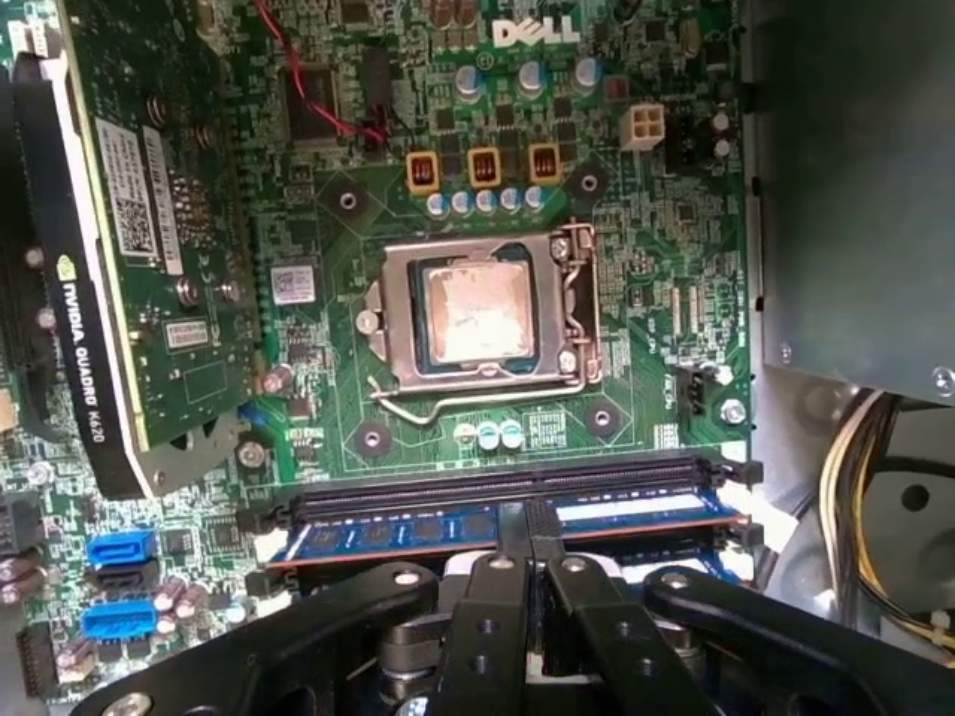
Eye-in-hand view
[request] What's the minimum gripper opening that fits around the CPU socket?
(A) 3.2cm (B) 5.1cm (C) 2.0cm
[reply] B
[request] How far from the green motherboard at (628, 225) is the graphics card at (133, 254)?
(A) 53.2cm (B) 105.0cm (C) 26.9cm (D) 13.6cm
[reply] D
[request] Report the longest visible dimension of the CPU socket.
(A) 2.9cm (B) 7.3cm (C) 11.4cm (D) 4.6cm
[reply] B
[request] what depth is the graphics card at
(A) 16.9cm (B) 11.7cm (C) 35.3cm (D) 24.4cm
[reply] B
